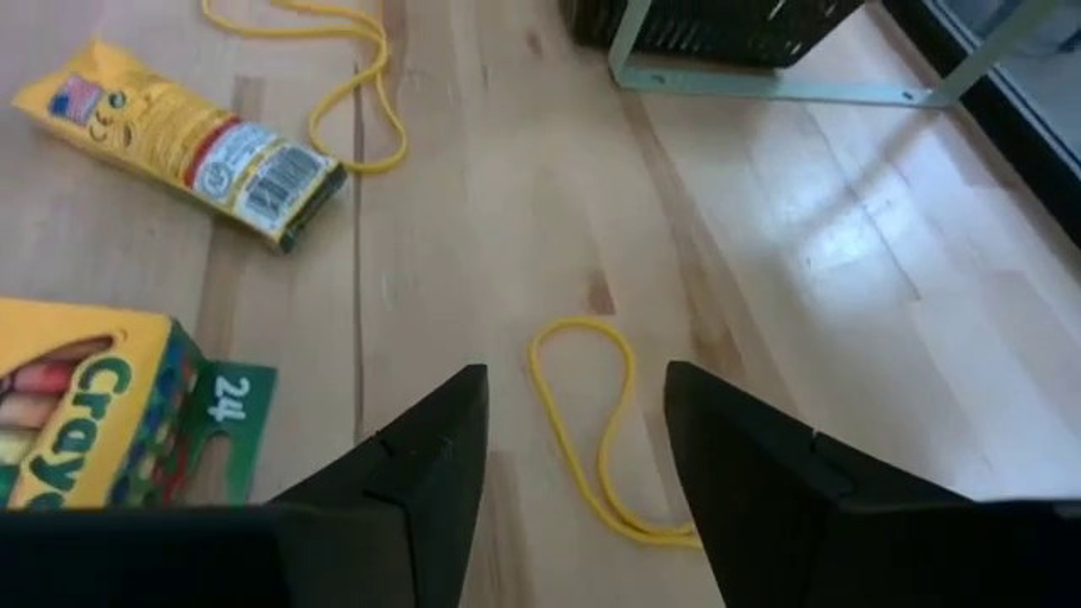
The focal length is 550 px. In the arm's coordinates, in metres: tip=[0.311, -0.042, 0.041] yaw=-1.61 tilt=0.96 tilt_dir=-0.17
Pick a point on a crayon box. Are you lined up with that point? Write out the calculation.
Crayon box: pixel (81, 406)
Spot straight below the gripper: (530, 484)
Offset right in the image ≈ -0.107 m
Offset up in the image ≈ 0.002 m
Image right, in the arm's axes = (cos(yaw), sin(yaw)) = (cos(-1.61), sin(-1.61)) = (-0.039, -0.999)
Image up, in the arm's axes = (-sin(yaw), cos(yaw)) = (0.999, -0.039)
Move = offset right × image right + offset up × image up = -0.107 × (-0.039, -0.999) + 0.002 × (0.999, -0.039) = (0.006, 0.107) m
Target = tip + move = (0.311, -0.042) + (0.006, 0.107) = (0.317, 0.065) m
Length of the move = √(0.006² + 0.107²) = 0.107 m
Lined up (within 0.02 m)? 0.107 ≥ 0.02, so no
